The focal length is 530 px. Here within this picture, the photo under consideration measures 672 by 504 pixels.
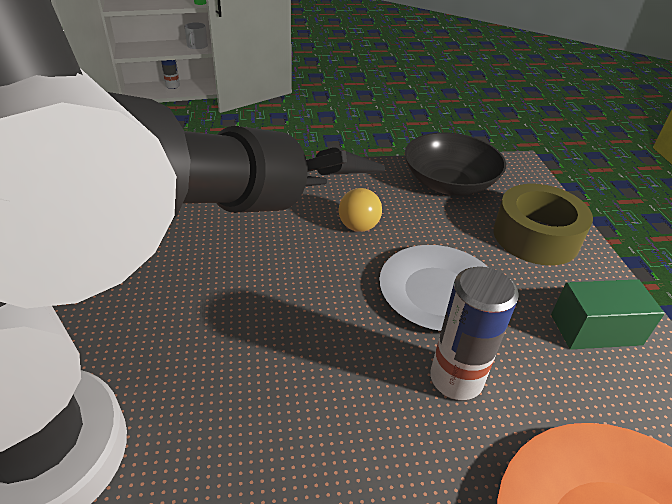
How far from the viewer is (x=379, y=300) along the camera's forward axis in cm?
60.8

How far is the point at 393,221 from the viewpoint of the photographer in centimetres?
72.1

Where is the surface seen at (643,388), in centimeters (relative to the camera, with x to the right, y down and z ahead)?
(30.9, 13.7, 53.3)

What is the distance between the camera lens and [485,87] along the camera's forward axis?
262.4cm

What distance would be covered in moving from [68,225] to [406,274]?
17.50 inches

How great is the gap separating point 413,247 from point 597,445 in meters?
0.293

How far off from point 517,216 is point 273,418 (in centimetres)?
38.8

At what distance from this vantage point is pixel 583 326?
541 millimetres

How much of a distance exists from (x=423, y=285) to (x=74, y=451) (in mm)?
392

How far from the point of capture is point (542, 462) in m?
0.452

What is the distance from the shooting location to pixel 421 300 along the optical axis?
606mm

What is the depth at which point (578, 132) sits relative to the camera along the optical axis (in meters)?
2.309

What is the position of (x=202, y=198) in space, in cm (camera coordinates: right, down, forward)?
(-8.9, -3.6, 35.2)

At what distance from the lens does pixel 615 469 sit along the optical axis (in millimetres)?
458

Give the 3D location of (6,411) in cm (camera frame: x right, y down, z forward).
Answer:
(-20.7, 10.0, 33.0)

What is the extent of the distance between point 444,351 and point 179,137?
304mm

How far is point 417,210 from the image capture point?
74.3cm
